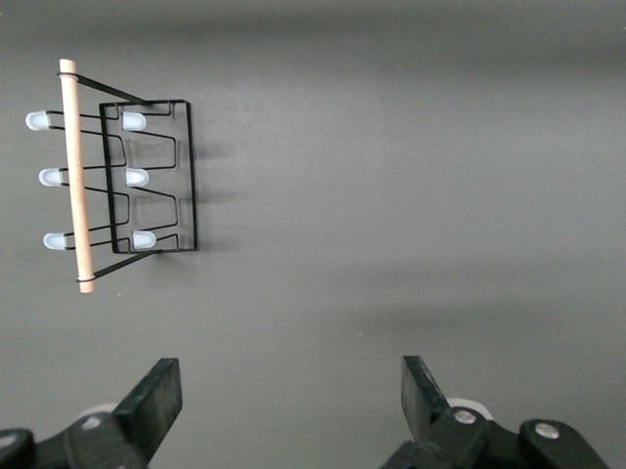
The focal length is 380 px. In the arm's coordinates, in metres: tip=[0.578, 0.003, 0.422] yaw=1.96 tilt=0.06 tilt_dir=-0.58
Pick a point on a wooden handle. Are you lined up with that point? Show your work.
Wooden handle: pixel (66, 65)
Where the gripper would land: (322, 245)
Offset right in the image ~ -0.256 m
Offset up in the image ~ 0.219 m
Image right, in the arm's axes = (cos(yaw), sin(yaw)) = (cos(1.96), sin(1.96)) = (-0.379, 0.925)
Image up, in the arm's axes = (-sin(yaw), cos(yaw)) = (-0.925, -0.379)
Move = offset right * image right + offset up * image up = -0.256 * (-0.379, 0.925) + 0.219 * (-0.925, -0.379) = (-0.106, -0.320) m
Goal = tip + move = (0.578, 0.003) + (-0.106, -0.320) = (0.472, -0.317) m
Length of the move = sqrt((-0.106)**2 + (-0.320)**2) = 0.337 m
Lined up (within 0.02 m)? 0.337 >= 0.02, so no
